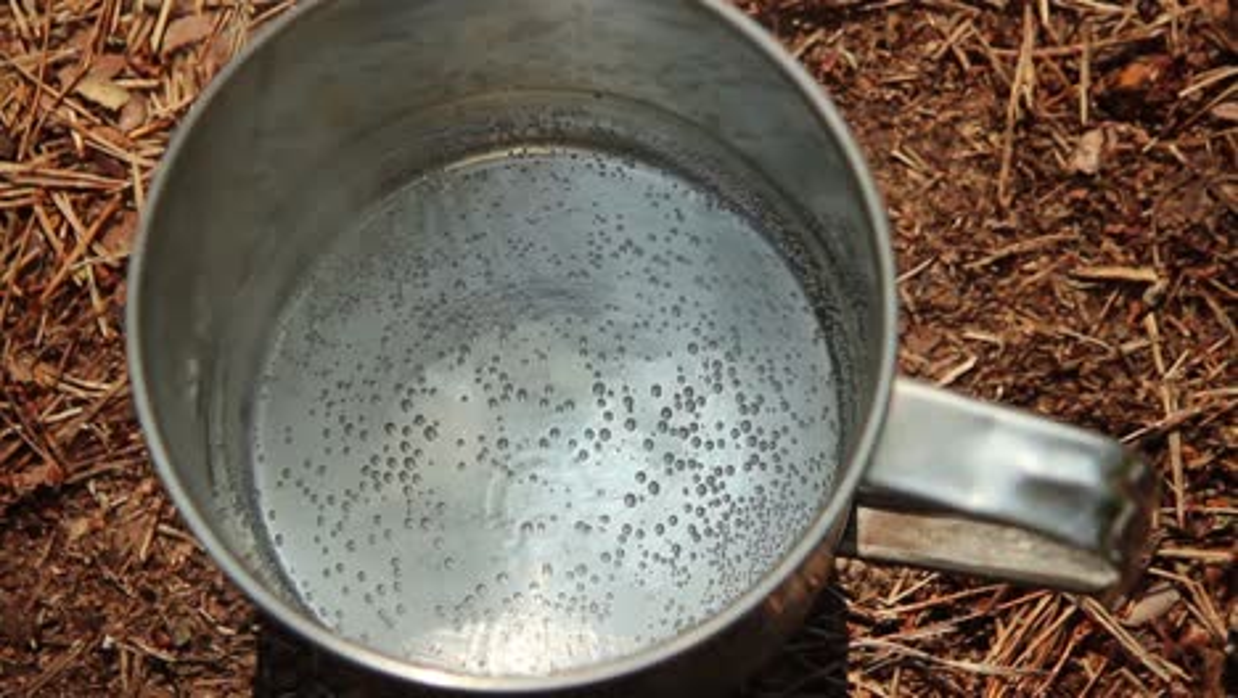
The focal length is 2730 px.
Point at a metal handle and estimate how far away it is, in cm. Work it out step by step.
Pixel: (1001, 495)
Edge pixels: (868, 469), (1149, 524)
Apparent size = sqrt((1149 - 868)**2 + (524 - 469)**2) = 286 px
Real size ~ 3.2 cm
Distance from the camera = focal length * real size / apparent size = 2730 * 3.2 / 286 = 30.5 cm
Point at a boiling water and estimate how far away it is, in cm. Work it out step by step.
Pixel: (543, 416)
Edge pixels: (263, 506), (818, 321)
Apparent size = sqrt((818 - 263)**2 + (506 - 321)**2) = 585 px
Real size ~ 8.2 cm
Distance from the camera = focal length * real size / apparent size = 2730 * 8.2 / 585 = 38.3 cm
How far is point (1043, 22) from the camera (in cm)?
42.4
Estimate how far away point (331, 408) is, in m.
0.381
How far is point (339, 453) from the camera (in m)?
0.379
